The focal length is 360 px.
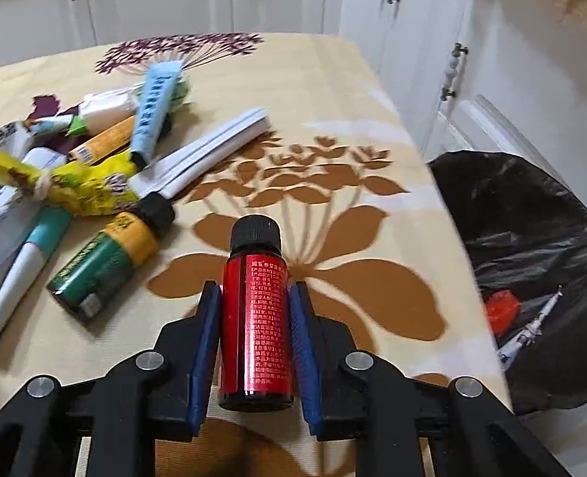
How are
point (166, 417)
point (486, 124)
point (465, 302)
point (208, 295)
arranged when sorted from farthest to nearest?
point (486, 124), point (465, 302), point (208, 295), point (166, 417)

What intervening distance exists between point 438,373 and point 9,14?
4.226ft

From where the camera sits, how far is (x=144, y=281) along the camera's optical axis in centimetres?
15.1

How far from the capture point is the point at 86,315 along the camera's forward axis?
12.8cm

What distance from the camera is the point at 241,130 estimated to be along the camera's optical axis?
0.666 ft

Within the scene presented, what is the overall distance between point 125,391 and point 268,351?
4.7 cm

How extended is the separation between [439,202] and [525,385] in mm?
267

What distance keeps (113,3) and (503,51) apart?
1.005 meters

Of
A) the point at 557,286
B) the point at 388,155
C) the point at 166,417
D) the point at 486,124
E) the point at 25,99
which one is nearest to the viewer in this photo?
the point at 166,417

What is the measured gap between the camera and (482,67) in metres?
0.502

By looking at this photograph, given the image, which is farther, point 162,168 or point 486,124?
point 486,124

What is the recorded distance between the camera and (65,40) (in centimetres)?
82.1

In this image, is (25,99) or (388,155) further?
(25,99)

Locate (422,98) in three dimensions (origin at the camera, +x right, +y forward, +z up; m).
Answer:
(0.285, 0.705, 0.295)

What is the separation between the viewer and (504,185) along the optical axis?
35.7 centimetres

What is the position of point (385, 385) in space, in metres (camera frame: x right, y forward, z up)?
(0.021, 0.075, -0.033)

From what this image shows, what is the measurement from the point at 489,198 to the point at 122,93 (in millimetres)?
382

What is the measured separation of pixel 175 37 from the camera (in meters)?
0.326

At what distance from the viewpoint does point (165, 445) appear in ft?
0.358

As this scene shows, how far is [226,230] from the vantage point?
17.2 centimetres

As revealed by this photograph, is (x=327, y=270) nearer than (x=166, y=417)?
No

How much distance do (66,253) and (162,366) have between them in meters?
0.119

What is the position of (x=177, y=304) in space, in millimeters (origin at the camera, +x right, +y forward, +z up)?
(-49, 146, -29)
